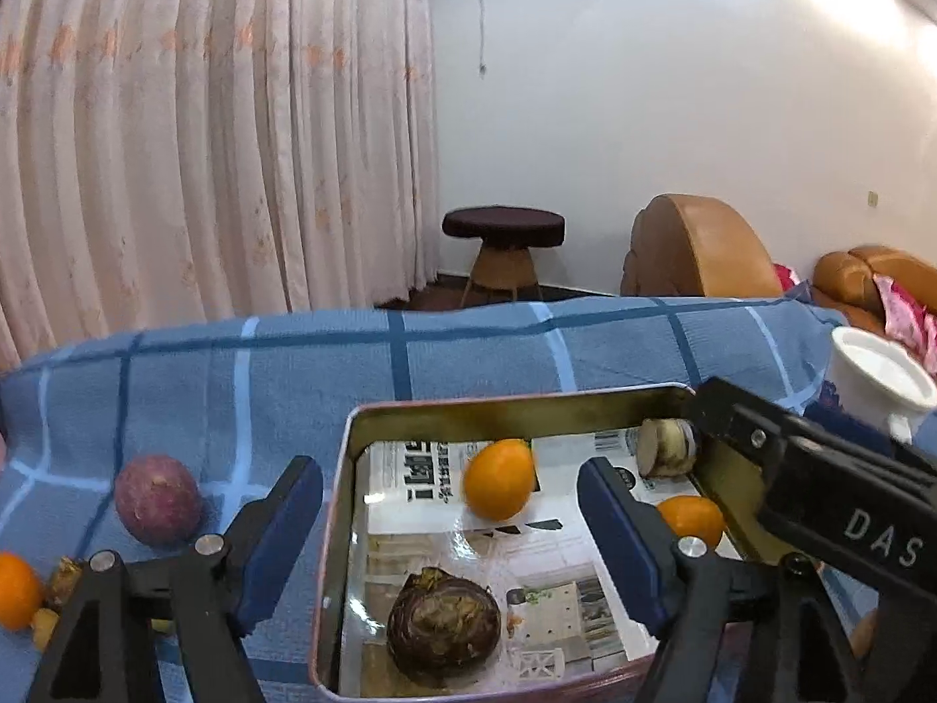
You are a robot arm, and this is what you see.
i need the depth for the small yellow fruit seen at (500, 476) 18.6 cm, roughly.
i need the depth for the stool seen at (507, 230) 185.0 cm, roughly.
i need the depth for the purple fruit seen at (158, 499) 15.1 cm, roughly.
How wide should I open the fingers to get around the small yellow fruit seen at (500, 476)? About 4.1 cm across.
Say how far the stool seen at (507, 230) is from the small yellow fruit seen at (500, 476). Roughly 180.1 cm.
